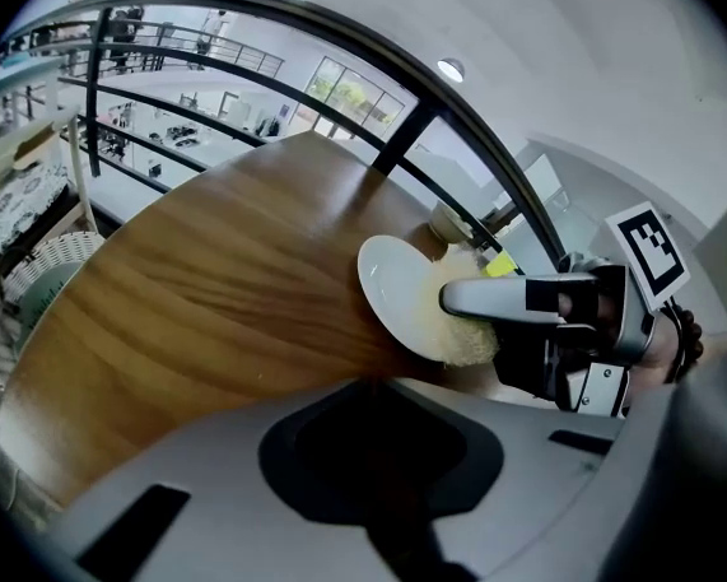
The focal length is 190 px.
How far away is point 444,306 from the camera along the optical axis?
0.442ft

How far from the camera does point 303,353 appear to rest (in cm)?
11.4

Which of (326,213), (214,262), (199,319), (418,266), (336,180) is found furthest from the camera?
(336,180)

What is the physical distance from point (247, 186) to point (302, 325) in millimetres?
150

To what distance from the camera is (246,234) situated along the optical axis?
134mm

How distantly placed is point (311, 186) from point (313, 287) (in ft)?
0.50

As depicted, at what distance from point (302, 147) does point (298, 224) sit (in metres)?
0.22

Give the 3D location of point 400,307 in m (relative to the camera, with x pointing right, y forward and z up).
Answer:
(0.035, 0.179, -0.016)

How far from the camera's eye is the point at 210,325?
3.59 inches

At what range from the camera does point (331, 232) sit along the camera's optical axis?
19.3 centimetres

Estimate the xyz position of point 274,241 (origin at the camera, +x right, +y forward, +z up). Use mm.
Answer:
(-72, 146, 40)

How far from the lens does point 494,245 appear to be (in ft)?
2.19

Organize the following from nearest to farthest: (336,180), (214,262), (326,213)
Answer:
(214,262)
(326,213)
(336,180)

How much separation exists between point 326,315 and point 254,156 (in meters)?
0.22

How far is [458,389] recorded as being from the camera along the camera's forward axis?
0.551 ft

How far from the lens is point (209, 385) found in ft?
0.25

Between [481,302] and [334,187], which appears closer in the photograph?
[481,302]

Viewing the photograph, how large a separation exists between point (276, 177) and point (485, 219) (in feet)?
8.51

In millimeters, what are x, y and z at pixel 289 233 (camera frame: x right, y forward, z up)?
(-65, 160, 50)

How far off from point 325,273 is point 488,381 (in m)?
0.23

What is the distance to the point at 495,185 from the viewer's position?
2.47 meters

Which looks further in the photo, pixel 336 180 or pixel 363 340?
pixel 336 180
